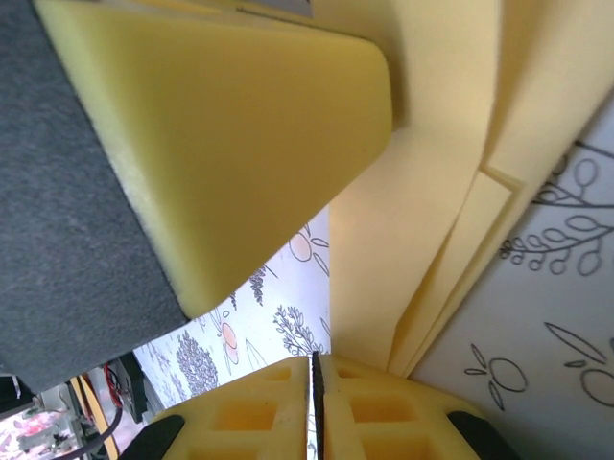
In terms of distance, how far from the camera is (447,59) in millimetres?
52

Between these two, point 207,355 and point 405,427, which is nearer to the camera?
point 405,427

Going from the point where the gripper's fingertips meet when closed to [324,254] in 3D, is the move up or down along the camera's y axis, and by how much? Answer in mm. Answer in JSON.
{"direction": "up", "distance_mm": 30}

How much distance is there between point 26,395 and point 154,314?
37.5 centimetres

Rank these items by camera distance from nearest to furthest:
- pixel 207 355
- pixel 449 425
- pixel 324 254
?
pixel 449 425, pixel 324 254, pixel 207 355

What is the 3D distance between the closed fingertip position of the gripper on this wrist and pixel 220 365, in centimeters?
8.0

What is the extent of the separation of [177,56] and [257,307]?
9.5cm

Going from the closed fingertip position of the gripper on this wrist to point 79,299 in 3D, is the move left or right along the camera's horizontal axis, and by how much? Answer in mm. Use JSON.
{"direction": "left", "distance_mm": 30}

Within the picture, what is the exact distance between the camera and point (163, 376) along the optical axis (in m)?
0.246

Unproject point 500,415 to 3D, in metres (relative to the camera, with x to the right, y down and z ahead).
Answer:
(0.032, 0.031, 0.063)

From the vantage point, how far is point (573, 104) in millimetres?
44

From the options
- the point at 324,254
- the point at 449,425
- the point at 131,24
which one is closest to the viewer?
the point at 131,24

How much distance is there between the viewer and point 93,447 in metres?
0.352

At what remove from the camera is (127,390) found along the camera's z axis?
0.319m

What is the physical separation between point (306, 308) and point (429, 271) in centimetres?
4.2

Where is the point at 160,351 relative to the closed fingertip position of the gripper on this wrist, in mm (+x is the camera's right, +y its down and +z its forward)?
(-96, 42, 143)

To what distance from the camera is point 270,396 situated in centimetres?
7.0

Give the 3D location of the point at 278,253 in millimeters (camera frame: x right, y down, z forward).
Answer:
(-9, 7, 103)

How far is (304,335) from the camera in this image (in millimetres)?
103

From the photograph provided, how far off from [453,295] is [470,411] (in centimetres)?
2.0

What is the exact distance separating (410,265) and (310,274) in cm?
3.3

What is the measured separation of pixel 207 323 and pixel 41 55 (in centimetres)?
14.0

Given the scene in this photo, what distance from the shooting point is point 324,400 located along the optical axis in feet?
0.223

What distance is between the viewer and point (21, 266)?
0.043m

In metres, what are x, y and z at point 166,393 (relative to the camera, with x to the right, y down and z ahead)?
(-0.098, 0.112, 0.254)

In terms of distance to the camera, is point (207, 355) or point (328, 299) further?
point (207, 355)

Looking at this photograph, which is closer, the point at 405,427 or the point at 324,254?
the point at 405,427
